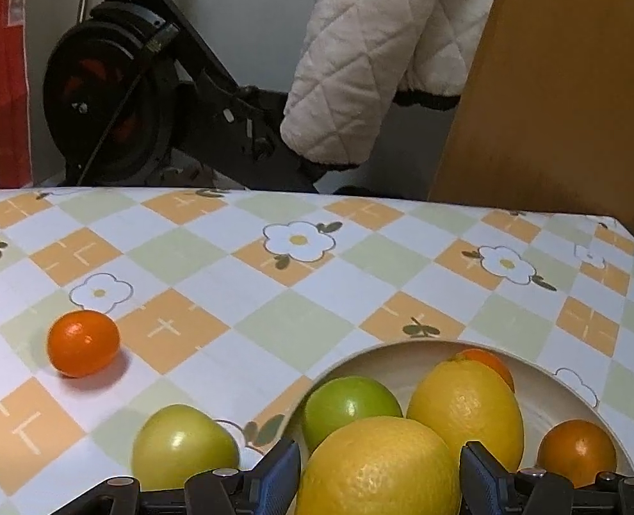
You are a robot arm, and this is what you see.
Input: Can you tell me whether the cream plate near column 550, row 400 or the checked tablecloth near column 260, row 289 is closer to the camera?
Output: The cream plate.
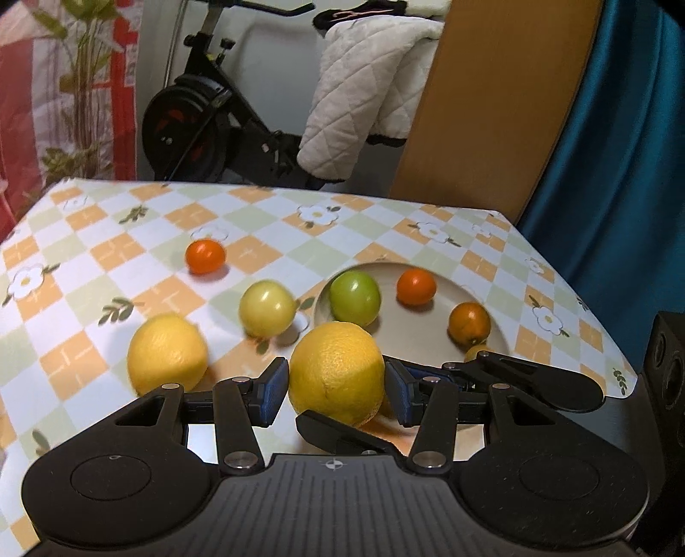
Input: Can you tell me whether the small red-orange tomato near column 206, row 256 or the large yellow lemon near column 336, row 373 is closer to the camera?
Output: The large yellow lemon.
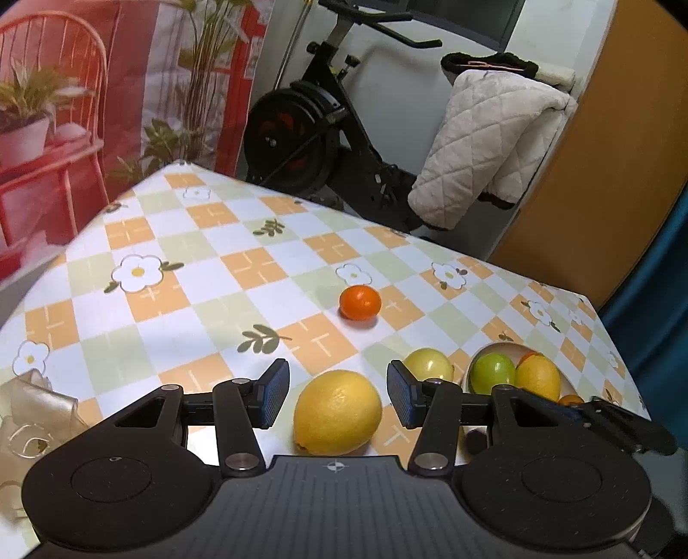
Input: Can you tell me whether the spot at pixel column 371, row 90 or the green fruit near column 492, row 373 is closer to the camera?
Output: The green fruit near column 492, row 373.
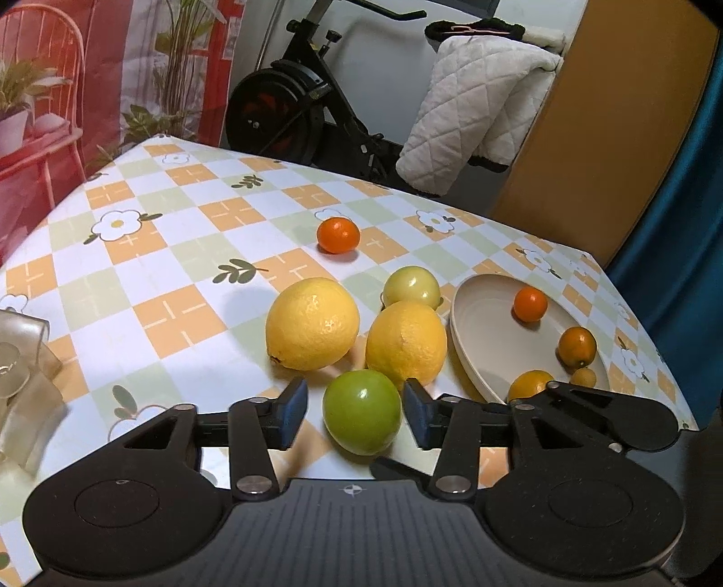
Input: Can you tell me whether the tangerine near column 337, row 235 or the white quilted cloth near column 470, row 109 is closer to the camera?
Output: The tangerine.
